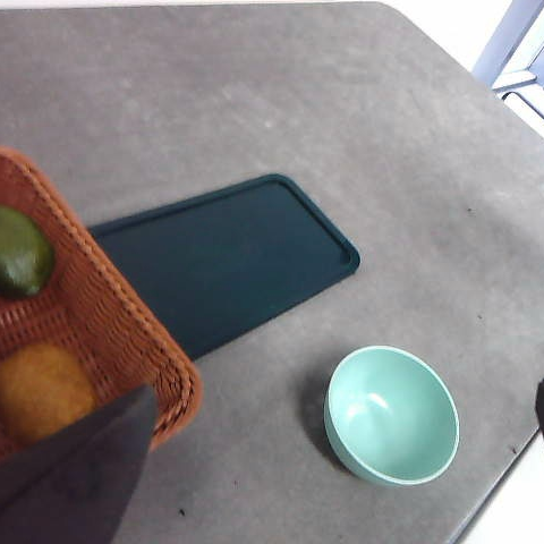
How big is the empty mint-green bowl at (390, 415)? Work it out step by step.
Physical size: about 12.2 cm
Edges: (392, 347), (392, 485)
Size in pixels = 485 - 347 = 138 px
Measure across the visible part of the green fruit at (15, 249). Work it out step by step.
Physical size: about 6.8 cm
Edges: (15, 210), (15, 298)
Size in pixels = 298 - 210 = 88 px
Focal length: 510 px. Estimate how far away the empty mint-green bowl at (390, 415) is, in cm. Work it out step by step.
Depth = focal length * physical size / size in pixels = 510 * 12.2 / 138 = 45.1 cm
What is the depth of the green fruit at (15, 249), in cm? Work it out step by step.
Depth = focal length * physical size / size in pixels = 510 * 6.8 / 88 = 39.4 cm
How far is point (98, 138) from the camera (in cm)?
56.2
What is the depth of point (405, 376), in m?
0.479
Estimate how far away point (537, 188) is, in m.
0.866
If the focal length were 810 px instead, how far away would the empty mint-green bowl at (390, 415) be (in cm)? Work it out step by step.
Depth = focal length * physical size / size in pixels = 810 * 12.2 / 138 = 71.6 cm
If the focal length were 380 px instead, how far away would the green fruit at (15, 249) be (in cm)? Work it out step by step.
Depth = focal length * physical size / size in pixels = 380 * 6.8 / 88 = 29.4 cm
